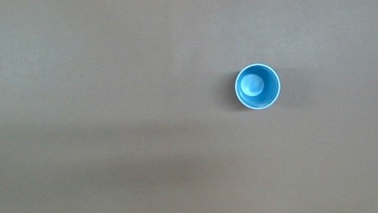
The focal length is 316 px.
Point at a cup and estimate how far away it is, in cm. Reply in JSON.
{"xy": [257, 85], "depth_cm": 63.7}
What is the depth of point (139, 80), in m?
0.653
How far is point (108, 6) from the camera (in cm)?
63.7
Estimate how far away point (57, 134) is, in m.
0.666
